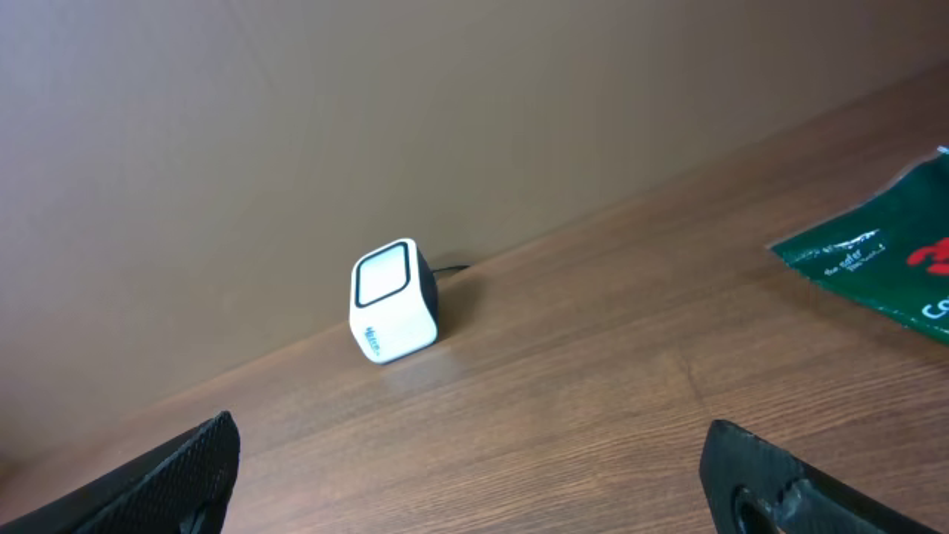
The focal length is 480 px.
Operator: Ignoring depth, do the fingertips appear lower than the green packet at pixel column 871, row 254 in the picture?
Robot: yes
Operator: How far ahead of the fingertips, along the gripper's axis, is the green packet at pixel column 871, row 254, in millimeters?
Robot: 220
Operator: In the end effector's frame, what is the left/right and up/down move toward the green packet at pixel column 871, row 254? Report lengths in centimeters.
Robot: right: 26; down: 5
